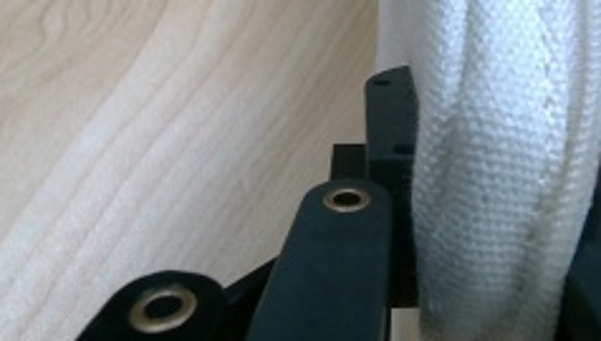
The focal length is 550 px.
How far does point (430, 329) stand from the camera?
7.9 centimetres

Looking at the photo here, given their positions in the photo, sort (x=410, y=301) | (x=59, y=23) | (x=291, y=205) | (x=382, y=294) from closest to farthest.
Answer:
1. (x=382, y=294)
2. (x=410, y=301)
3. (x=291, y=205)
4. (x=59, y=23)

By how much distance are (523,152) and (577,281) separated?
0.055ft

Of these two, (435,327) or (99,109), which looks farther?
(99,109)

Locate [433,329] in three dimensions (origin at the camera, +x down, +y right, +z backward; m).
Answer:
(0.023, 0.019, -0.079)

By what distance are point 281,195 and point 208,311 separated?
11.9cm

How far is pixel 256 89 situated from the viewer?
0.675 feet

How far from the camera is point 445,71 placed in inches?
2.77

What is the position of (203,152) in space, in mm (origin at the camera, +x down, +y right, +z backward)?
(-6, -31, -189)

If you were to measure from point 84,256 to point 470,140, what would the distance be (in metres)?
0.132

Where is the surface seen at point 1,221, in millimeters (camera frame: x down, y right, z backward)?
(14, -84, -172)

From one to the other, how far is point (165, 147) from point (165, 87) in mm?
26

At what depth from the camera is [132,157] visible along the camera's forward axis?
0.186m

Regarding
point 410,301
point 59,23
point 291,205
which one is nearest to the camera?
point 410,301

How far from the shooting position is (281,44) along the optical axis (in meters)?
0.219

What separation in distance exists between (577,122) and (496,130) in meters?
0.010

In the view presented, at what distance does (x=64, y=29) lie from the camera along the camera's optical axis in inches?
8.40

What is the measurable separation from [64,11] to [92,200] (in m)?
0.084

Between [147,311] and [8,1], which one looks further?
[8,1]

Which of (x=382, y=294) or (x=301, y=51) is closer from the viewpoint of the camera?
(x=382, y=294)

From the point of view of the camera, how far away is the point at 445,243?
0.074 m

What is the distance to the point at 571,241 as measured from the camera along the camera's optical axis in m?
0.065

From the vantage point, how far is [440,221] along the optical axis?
7.4cm
